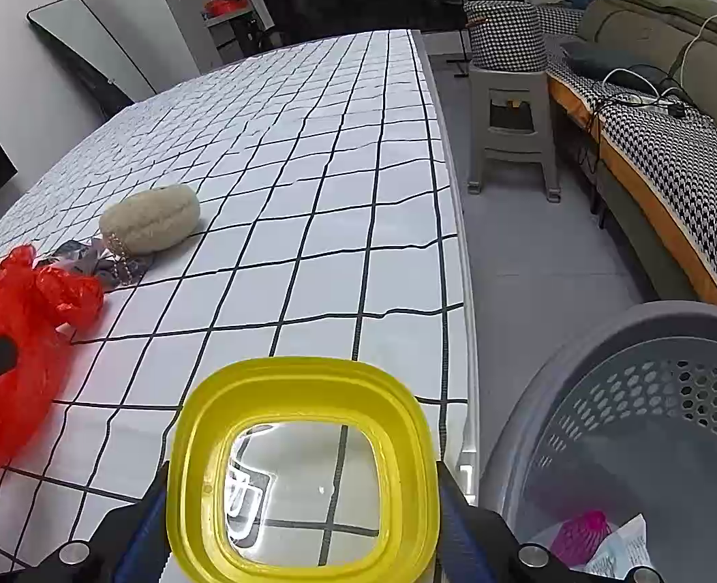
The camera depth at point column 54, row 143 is 1558 millimetres.
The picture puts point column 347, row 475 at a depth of 130 millimetres.
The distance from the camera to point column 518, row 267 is 1247 millimetres.
